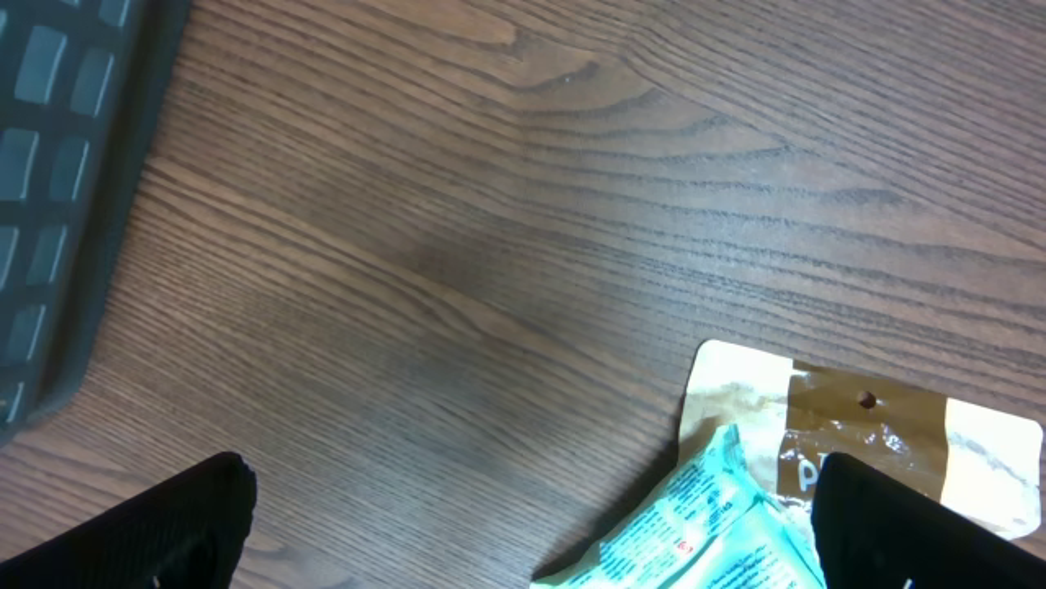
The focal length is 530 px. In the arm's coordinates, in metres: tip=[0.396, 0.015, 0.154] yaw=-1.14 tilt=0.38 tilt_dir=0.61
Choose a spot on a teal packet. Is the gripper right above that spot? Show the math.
Teal packet: pixel (706, 537)
Where the gripper would land: (545, 339)
Offset right in the image ≈ 0.070 m
Offset up in the image ≈ -0.077 m
Image right, in the arm's axes = (cos(yaw), sin(yaw)) = (cos(-1.14), sin(-1.14)) = (0.418, -0.909)
Image up, in the arm's axes = (-sin(yaw), cos(yaw)) = (0.909, 0.418)
Move = offset right × image right + offset up × image up = 0.070 × (0.418, -0.909) + (-0.077) × (0.909, 0.418) = (-0.041, -0.096) m
New position = tip + move = (0.396, 0.015) + (-0.041, -0.096) = (0.355, -0.081) m
Length of the move = √((-0.041)² + (-0.096)²) = 0.104 m
Lined up (within 0.02 m)? 0.104 ≥ 0.02, so no
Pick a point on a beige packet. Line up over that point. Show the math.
Beige packet: pixel (953, 447)
Where the gripper would land: (545, 339)
Offset right in the image ≈ 0.186 m
Offset up in the image ≈ -0.044 m
Image right, in the arm's axes = (cos(yaw), sin(yaw)) = (cos(-1.14), sin(-1.14)) = (0.418, -0.909)
Image up, in the arm's axes = (-sin(yaw), cos(yaw)) = (0.909, 0.418)
Move = offset right × image right + offset up × image up = 0.186 × (0.418, -0.909) + (-0.044) × (0.909, 0.418) = (0.038, -0.187) m
New position = tip + move = (0.396, 0.015) + (0.038, -0.187) = (0.434, -0.172) m
Length of the move = √(0.038² + (-0.187)²) = 0.191 m
Lined up to begin with (within 0.02 m)? 0.191 ≥ 0.02, so no
